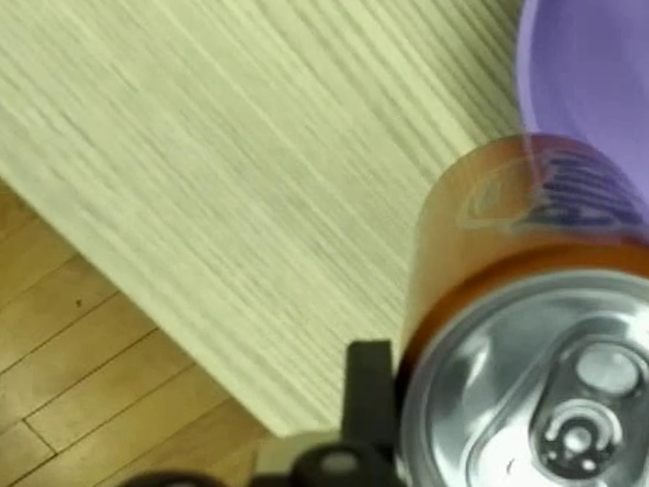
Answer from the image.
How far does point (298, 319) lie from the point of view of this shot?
The distance between the camera and point (298, 319) comes out to 33.7 centimetres.
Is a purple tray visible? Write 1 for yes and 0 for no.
1
